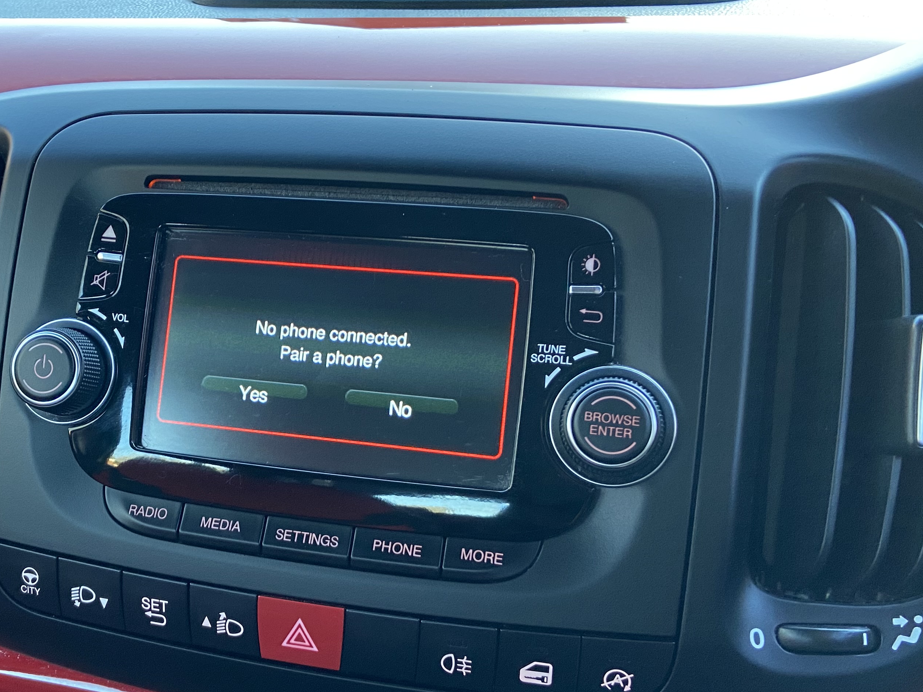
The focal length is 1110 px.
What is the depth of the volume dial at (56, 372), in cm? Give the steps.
Edge pixels: (63, 319), (63, 424)
Actual span ≈ 3.1 cm
Span in the image = 424 - 319 = 105 px
Depth = focal length · actual span / span in the image = 1110 · 3.1 / 105 = 32.8 cm
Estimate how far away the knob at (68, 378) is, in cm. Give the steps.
Edge pixels: (62, 319), (62, 424)
Actual span ≈ 3.1 cm
Span in the image = 424 - 319 = 105 px
Depth = focal length · actual span / span in the image = 1110 · 3.1 / 105 = 32.8 cm
